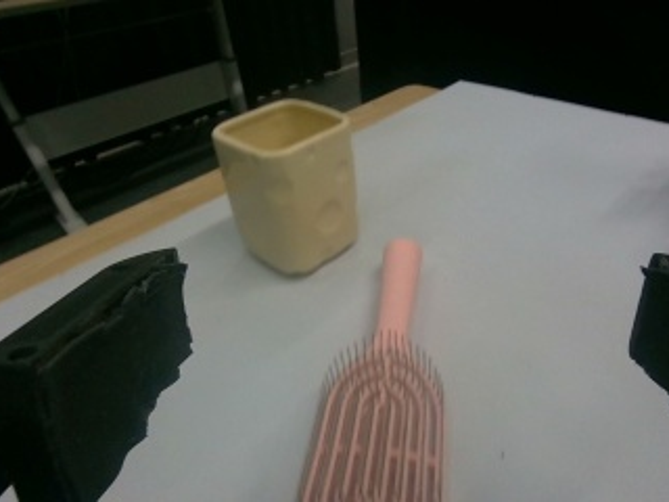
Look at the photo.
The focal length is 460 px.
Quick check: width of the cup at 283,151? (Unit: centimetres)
10.0 centimetres or so.

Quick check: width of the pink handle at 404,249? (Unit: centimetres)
2.3 centimetres or so.

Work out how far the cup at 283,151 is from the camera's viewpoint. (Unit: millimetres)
Roughly 298 millimetres from the viewpoint.

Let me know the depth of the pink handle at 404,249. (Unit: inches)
Around 13.5 inches.

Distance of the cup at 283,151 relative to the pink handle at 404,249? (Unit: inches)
approx 4.5 inches

